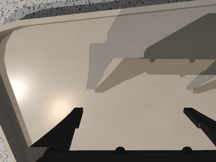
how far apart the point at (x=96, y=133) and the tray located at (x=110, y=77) about 0.069 m
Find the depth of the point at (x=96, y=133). about 0.163 m
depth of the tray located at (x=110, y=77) about 0.140 m
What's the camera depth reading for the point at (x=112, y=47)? about 0.130 m
